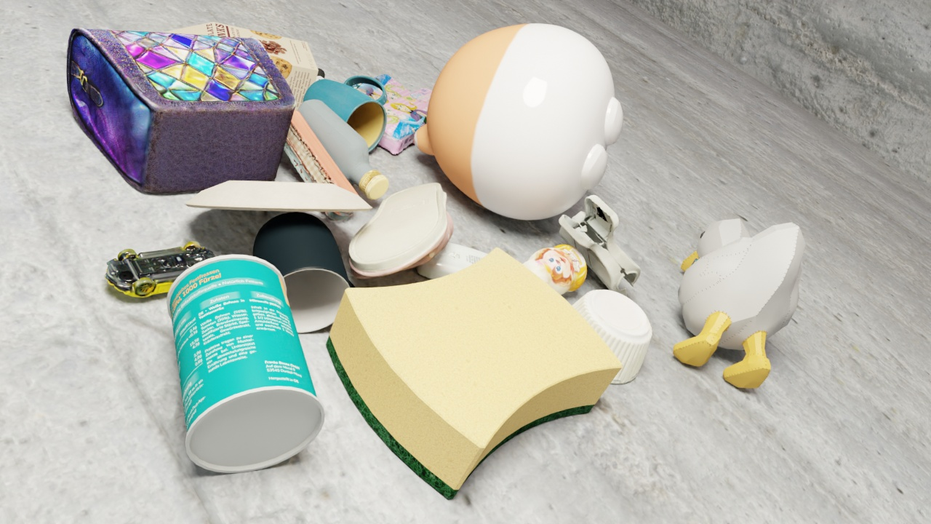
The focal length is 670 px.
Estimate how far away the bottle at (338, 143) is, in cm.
87.0
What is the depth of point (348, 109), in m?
0.914
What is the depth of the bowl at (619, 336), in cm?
79.4
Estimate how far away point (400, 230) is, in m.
0.745
